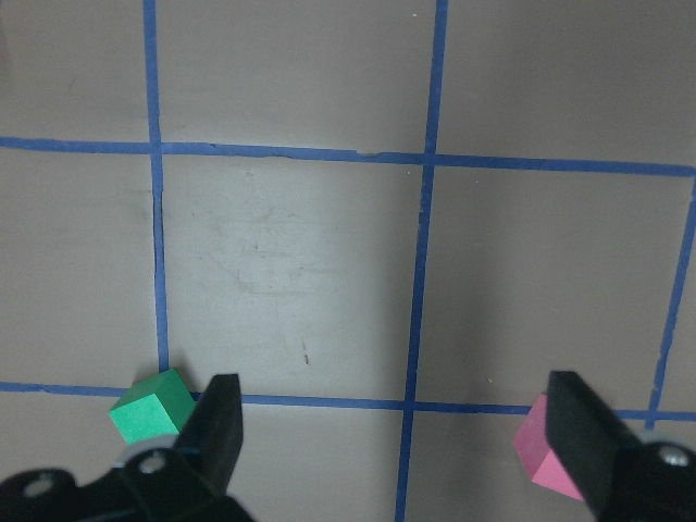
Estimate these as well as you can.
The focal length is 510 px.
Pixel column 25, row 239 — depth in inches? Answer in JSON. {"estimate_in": 18.2}
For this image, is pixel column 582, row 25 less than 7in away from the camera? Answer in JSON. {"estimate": false}
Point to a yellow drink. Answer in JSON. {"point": null}
